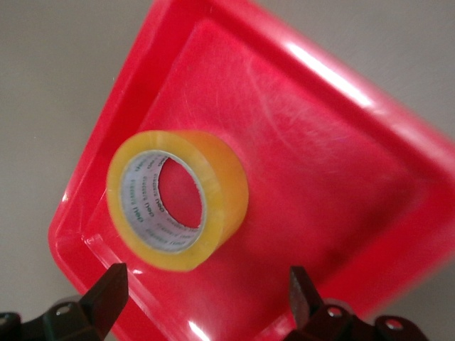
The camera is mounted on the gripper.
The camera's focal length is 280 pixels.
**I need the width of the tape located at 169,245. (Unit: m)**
0.124 metres

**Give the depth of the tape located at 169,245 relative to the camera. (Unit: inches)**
9.3 inches

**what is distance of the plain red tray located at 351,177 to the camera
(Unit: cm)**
20.3 centimetres

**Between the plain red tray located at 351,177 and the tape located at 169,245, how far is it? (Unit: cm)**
15.7 centimetres

